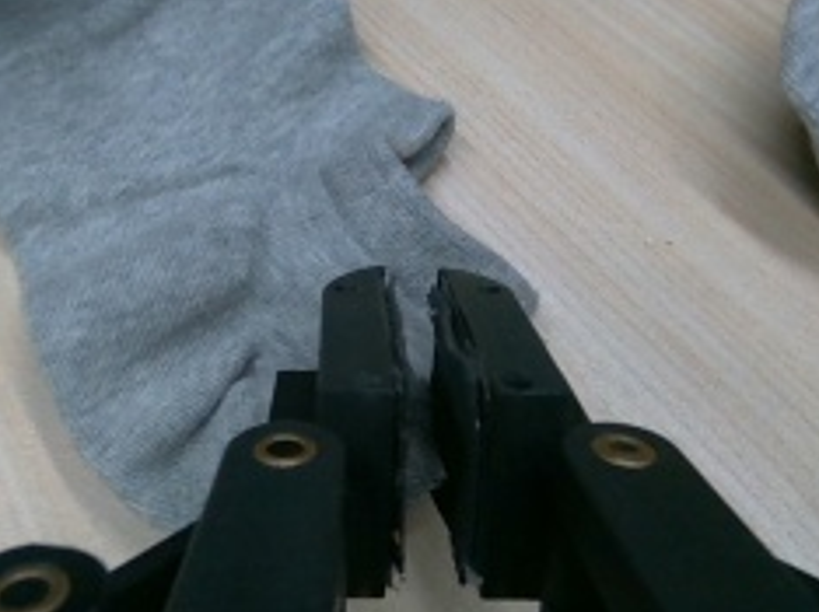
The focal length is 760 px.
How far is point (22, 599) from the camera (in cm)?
5.8
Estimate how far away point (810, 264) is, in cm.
13.2
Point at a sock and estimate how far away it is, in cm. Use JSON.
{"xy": [201, 152], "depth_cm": 13.6}
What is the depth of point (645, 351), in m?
0.12
